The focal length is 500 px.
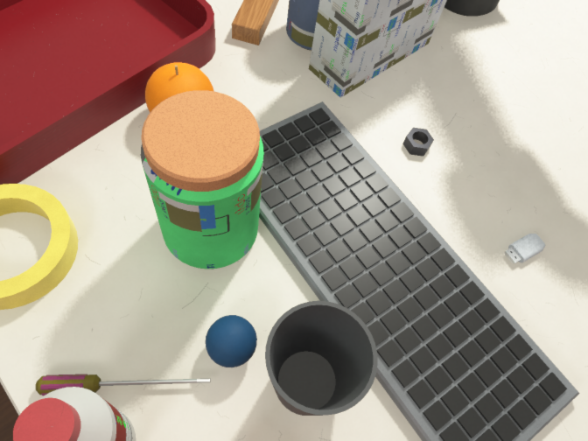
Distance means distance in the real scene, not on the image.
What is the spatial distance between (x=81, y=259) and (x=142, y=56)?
24.2cm

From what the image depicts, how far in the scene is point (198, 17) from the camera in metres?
0.559

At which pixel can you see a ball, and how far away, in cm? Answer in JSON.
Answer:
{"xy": [231, 341], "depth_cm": 36.8}

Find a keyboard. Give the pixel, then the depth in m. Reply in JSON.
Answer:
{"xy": [403, 289], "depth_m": 0.426}

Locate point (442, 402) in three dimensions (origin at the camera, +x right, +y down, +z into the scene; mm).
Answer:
(116, 142, 386)

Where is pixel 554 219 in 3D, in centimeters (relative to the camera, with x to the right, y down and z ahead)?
(26.3, -0.1, 49.8)

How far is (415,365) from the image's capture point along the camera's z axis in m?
0.397

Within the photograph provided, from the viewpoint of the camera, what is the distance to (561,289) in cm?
46.0

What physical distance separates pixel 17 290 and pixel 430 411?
1.085 feet

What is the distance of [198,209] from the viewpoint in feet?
1.118

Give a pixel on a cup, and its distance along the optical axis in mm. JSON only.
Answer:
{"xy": [320, 359], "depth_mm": 403}

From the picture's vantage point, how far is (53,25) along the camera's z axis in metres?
0.554

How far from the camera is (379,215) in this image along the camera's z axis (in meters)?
0.463

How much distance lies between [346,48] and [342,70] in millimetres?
28

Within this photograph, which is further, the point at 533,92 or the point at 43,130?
the point at 533,92

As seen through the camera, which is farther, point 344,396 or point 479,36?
point 479,36

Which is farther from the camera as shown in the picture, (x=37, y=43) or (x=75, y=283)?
(x=37, y=43)

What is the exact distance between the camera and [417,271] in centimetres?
43.9

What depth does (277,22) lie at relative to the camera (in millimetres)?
598

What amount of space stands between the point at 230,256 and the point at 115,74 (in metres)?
0.253
